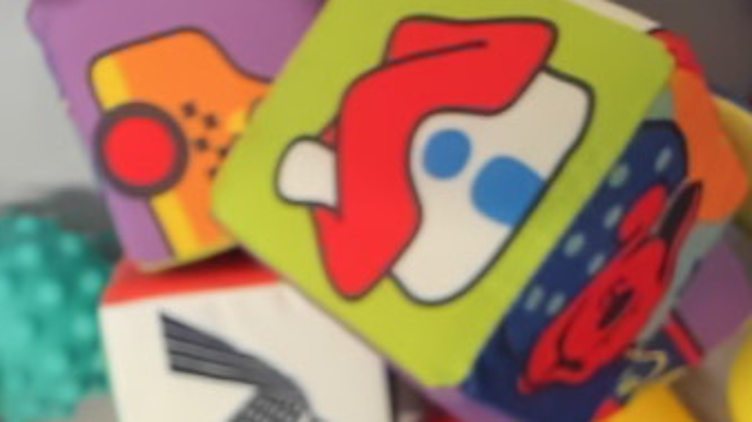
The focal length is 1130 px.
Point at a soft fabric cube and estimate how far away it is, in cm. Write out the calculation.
Pixel: (251, 405)
Edge pixels: (116, 407), (384, 376)
Span in pixels = √((384 − 116)² + (407 − 376)²) = 270 px
True span ≈ 7.8 cm
Distance = focal length × true span / span in pixels = 1130 × 7.8 / 270 = 32.6 cm
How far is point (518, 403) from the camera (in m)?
0.233
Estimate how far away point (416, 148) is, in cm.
22.3
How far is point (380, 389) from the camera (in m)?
0.323
